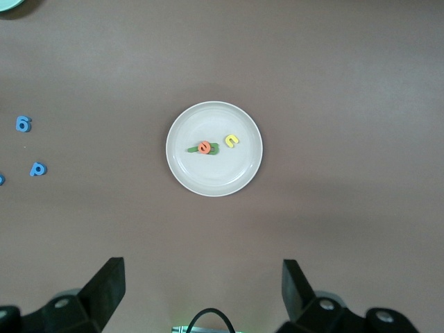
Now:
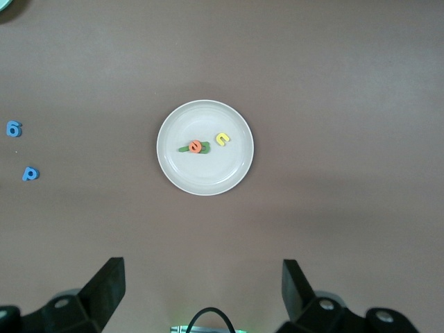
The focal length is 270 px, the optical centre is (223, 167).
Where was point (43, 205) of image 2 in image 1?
[49, 201]
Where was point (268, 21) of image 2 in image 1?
[281, 25]
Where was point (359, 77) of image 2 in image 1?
[369, 84]
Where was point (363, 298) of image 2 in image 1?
[363, 301]
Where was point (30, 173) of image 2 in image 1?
[38, 169]
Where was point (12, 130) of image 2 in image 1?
[21, 125]
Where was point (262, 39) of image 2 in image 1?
[275, 43]
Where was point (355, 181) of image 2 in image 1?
[361, 187]
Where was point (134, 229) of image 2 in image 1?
[139, 227]
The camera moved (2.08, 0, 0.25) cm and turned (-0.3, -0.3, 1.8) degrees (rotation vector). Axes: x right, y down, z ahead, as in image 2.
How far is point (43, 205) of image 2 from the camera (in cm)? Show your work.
Match in image 1: (49, 201)
Lens distortion: small
With the camera's turn undone = (49, 201) rotated by (0.3, 0.3, -1.8) degrees = (52, 205)
Disparity in x = 52 - 43 = 9 px, too small to triangulate
Estimated depth ≈ 60.9 cm
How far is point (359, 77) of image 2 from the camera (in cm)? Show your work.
Match in image 1: (369, 84)
Lens distortion: small
With the camera's turn undone = (369, 84) rotated by (0.3, 0.3, -1.8) degrees = (368, 78)
Disparity in x = 368 - 359 = 9 px, too small to triangulate
Estimated depth ≈ 53.9 cm
